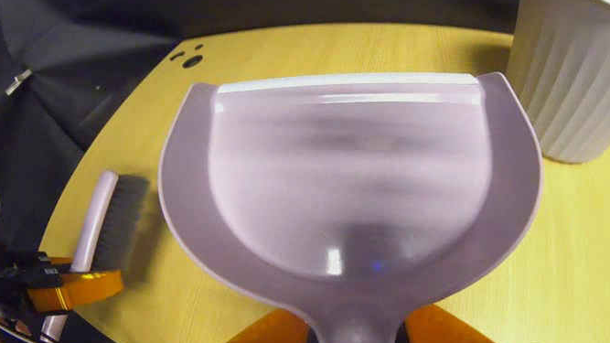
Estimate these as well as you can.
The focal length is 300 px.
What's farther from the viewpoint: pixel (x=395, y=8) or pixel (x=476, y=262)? pixel (x=395, y=8)
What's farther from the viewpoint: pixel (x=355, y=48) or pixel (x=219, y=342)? pixel (x=355, y=48)
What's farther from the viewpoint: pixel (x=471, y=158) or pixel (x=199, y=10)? pixel (x=199, y=10)
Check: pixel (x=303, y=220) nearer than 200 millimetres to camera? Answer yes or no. yes
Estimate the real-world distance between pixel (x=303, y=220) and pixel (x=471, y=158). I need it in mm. approximately 106 millimetres
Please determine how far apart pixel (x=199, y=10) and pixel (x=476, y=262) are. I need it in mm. approximately 724 millimetres
